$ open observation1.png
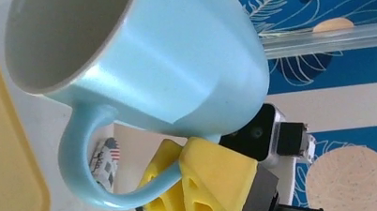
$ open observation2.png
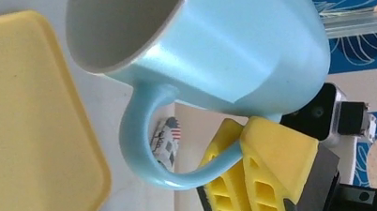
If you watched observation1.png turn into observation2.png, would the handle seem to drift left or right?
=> Right.
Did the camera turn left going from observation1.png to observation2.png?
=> Yes.
